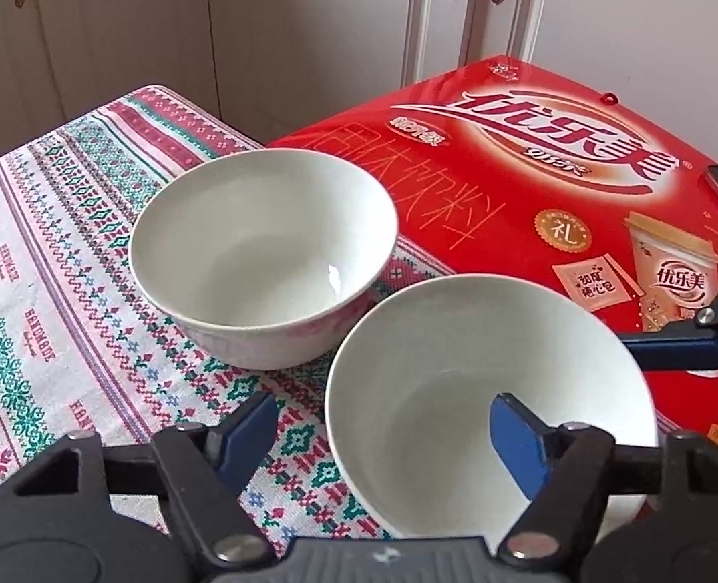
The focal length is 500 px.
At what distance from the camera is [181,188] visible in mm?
216

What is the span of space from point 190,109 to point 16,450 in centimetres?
28.3

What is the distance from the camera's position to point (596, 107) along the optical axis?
424 mm

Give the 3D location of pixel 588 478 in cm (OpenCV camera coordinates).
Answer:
(3.9, 3.3, 7.5)

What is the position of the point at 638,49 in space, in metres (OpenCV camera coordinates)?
(0.323, -0.284, 0.463)

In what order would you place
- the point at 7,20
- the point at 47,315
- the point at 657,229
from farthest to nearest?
the point at 7,20, the point at 657,229, the point at 47,315

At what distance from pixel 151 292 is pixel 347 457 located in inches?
3.73

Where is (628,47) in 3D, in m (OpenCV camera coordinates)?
(0.313, -0.288, 0.472)

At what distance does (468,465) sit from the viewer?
0.583 ft

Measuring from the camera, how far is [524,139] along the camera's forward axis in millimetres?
368

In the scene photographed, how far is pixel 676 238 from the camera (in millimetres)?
307

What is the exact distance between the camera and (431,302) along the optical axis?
180mm

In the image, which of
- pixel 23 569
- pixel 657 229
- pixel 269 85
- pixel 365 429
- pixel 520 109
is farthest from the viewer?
pixel 269 85

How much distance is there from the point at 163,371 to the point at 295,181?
4.25 inches

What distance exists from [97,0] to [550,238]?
91.8 cm

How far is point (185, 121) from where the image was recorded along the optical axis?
34.5 centimetres

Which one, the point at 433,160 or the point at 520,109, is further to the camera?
the point at 520,109

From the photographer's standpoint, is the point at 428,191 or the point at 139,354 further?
the point at 428,191

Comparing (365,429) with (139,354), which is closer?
(365,429)

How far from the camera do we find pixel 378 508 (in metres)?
0.13

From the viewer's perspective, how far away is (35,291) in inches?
9.26

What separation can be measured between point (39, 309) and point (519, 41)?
614 millimetres

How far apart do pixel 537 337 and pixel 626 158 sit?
0.908ft
